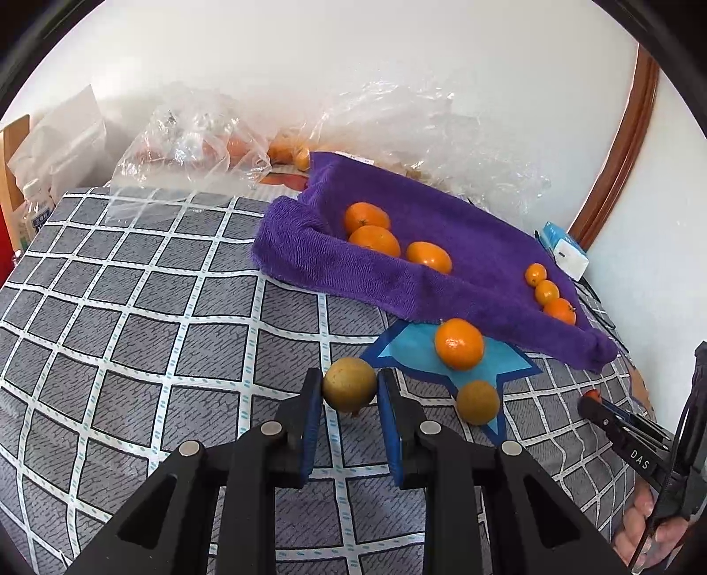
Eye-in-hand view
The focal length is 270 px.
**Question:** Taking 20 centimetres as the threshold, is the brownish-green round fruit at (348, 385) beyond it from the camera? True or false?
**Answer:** false

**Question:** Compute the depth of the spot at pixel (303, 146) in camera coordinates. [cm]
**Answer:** Approximately 32.7 centimetres.

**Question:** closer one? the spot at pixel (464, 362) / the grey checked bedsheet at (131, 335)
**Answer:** Should be the grey checked bedsheet at (131, 335).

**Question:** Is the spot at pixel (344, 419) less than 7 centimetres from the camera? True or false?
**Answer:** false

